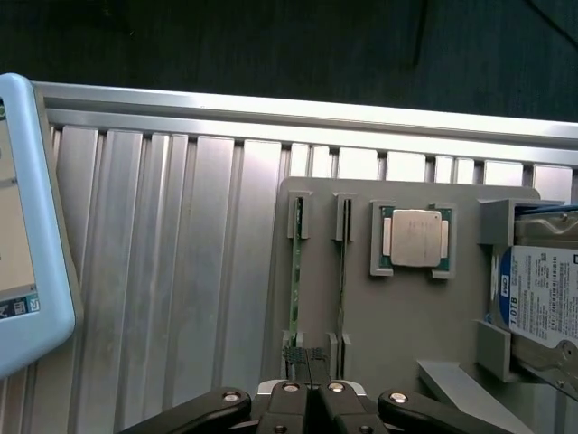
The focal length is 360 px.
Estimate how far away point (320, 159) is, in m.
0.297
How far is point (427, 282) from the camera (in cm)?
28.1
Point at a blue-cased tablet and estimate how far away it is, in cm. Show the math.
Position in the image: (41, 312)
Opposite edges: (40, 98), (40, 356)
Size in pixels = 356 - 98 = 258 px
Real size: about 20.0 cm
Distance = focal length * real size / size in pixels = 360 * 20.0 / 258 = 27.9 cm
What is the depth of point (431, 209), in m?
0.280
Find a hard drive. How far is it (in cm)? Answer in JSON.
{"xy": [535, 271], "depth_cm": 22.2}
